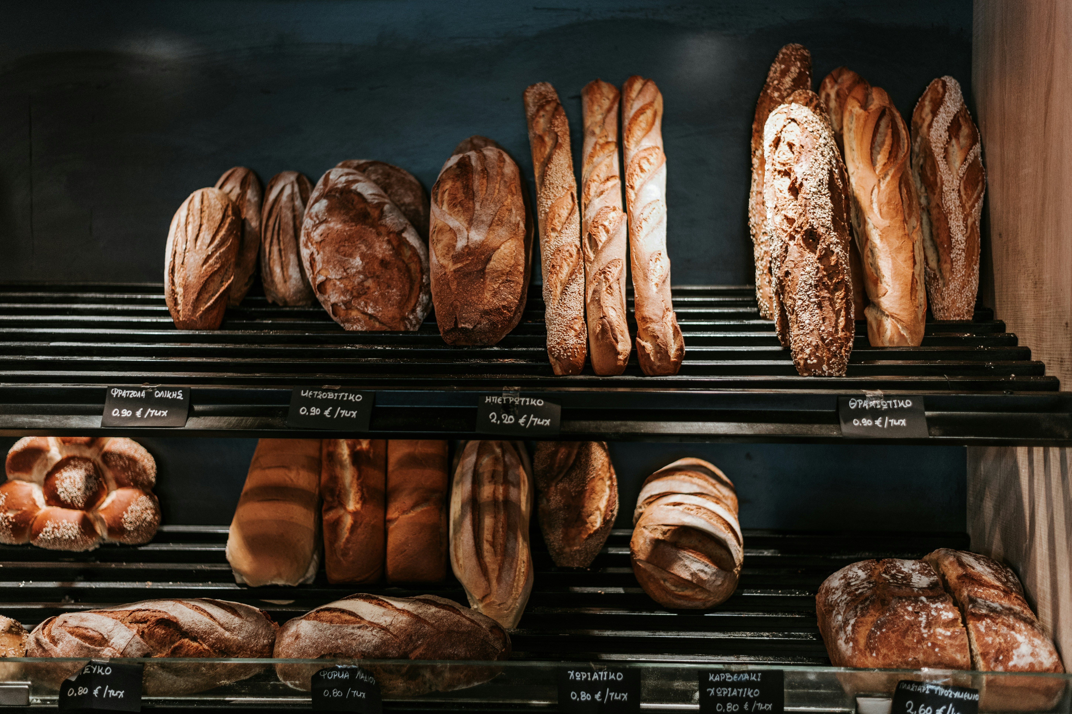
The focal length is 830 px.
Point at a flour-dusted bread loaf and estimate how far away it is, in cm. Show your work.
Location: (650, 229)
Edges: (637, 76), (660, 373)
Size in pixels = √((660 - 637)² + (373 - 76)²) = 298 px
Physical size ≈ 44.5 cm
Depth = focal length × physical size / size in pixels = 830 × 44.5 / 298 = 123.9 cm
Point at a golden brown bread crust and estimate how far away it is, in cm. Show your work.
Location: (602, 232)
Edges: (596, 79), (609, 374)
Size in pixels = √((609 - 596)² + (374 - 79)²) = 295 px
Physical size ≈ 43.3 cm
Depth = focal length × physical size / size in pixels = 830 × 43.3 / 295 = 121.8 cm
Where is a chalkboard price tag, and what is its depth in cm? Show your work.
Location: (882, 417)
Edges: (837, 412), (926, 420)
Size in pixels = √((926 - 837)² + (420 - 412)²) = 89 px
Physical size ≈ 11.1 cm
Depth = focal length × physical size / size in pixels = 830 × 11.1 / 89 = 103.5 cm
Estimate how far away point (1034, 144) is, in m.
1.190
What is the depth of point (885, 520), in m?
1.444
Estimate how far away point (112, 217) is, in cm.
150.2
